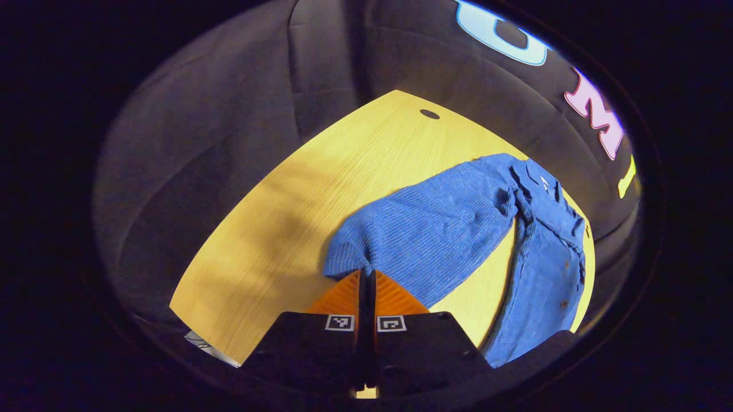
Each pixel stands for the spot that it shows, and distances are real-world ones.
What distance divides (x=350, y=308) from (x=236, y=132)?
0.58m

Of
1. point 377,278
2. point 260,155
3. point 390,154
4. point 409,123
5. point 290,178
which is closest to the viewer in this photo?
point 377,278

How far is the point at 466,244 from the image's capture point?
0.19 metres

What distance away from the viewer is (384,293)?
0.11 meters

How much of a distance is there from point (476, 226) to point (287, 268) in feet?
0.74

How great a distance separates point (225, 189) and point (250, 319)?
53.5 centimetres

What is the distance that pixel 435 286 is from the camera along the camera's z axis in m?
0.16

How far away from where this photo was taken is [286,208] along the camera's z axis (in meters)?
0.20

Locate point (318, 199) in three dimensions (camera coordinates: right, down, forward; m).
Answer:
(-0.056, -0.015, 0.213)

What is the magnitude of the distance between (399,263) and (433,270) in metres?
0.04

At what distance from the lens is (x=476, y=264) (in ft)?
0.58

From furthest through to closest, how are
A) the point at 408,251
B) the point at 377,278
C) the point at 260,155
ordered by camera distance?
the point at 260,155, the point at 408,251, the point at 377,278

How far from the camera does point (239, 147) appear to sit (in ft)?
1.44

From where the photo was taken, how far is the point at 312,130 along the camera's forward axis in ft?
2.11

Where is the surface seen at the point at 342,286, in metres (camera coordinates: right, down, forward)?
(-0.016, 0.060, 0.117)

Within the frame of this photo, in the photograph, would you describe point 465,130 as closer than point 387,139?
No

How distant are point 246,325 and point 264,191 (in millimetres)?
182

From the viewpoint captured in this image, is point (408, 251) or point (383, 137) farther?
point (383, 137)

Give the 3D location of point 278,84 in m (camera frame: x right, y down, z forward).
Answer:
(-0.274, -0.451, 0.392)

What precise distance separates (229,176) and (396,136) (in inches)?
20.54

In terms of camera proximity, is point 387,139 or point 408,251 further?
point 387,139

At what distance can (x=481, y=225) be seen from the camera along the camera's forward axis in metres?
0.20

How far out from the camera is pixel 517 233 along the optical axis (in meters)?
0.22
